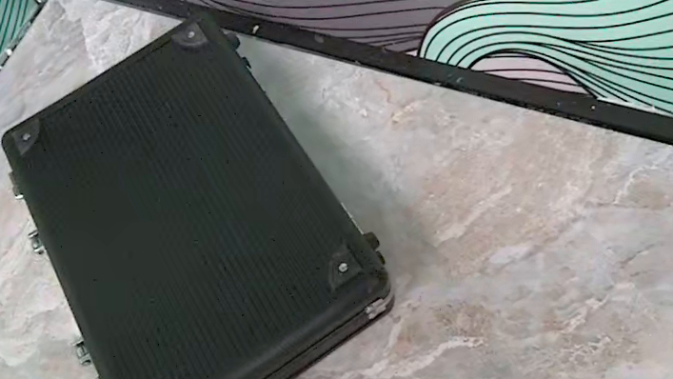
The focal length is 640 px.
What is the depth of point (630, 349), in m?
0.47
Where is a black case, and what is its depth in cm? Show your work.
Position in the image: (221, 271)
Edges: (71, 306), (310, 160)
Apparent span = √((310 − 71)² + (306 − 160)²) = 280 px
Physical span ≈ 20.5 cm
Depth = focal length × physical span ÷ apparent span = 640 × 20.5 ÷ 280 = 46.9 cm
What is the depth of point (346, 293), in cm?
44.9
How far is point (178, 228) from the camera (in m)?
0.49
